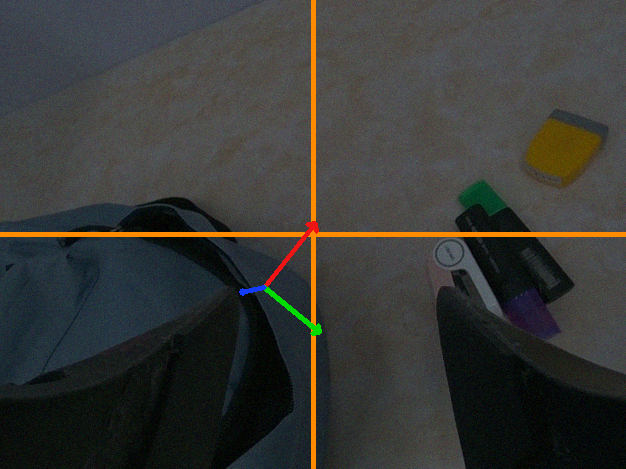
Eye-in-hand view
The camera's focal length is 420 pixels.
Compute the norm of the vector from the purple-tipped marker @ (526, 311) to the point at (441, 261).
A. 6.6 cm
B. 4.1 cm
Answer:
A. 6.6 cm
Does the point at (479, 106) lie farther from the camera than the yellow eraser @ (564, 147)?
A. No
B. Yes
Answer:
B. Yes
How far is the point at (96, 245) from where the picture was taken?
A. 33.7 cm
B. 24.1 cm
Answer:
A. 33.7 cm
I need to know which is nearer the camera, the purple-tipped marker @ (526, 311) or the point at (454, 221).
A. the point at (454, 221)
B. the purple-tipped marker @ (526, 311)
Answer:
B. the purple-tipped marker @ (526, 311)
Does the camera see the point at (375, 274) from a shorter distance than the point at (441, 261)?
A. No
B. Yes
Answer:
A. No
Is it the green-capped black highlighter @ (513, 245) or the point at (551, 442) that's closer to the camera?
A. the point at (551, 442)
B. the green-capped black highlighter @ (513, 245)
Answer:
A. the point at (551, 442)
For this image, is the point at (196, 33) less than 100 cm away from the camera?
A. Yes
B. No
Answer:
A. Yes
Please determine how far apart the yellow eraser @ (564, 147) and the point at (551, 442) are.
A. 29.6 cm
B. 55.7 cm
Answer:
A. 29.6 cm
